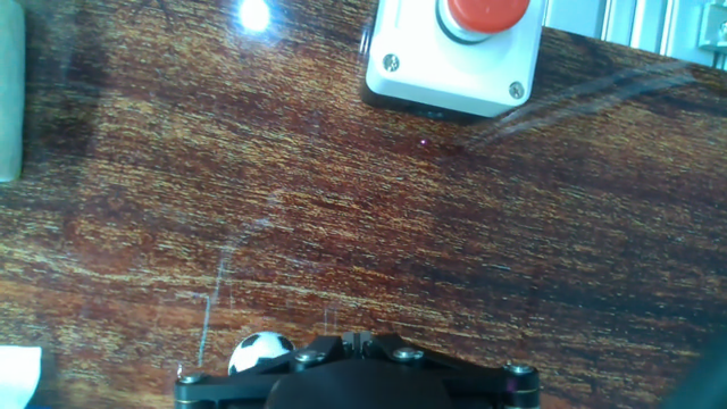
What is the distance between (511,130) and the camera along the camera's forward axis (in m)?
0.303

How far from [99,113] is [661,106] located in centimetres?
32.5

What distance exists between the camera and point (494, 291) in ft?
0.987

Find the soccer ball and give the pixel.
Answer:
(260, 352)

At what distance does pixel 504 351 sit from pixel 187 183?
0.204m

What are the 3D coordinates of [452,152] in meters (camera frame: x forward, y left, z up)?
(0.298, -0.050, 0.027)

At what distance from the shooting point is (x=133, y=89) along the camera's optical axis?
274mm

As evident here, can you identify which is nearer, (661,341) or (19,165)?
(19,165)

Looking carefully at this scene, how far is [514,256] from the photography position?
303mm

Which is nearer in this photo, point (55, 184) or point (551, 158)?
point (55, 184)

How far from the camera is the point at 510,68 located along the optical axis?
0.755 ft

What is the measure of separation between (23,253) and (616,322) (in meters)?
0.335

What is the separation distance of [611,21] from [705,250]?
15.3cm

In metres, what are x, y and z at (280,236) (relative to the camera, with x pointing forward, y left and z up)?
(0.285, 0.048, -0.021)

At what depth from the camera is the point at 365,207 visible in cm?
29.1

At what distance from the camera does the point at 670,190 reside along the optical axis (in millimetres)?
317

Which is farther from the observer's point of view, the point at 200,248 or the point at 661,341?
the point at 661,341

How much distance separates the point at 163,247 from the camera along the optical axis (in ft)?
0.904
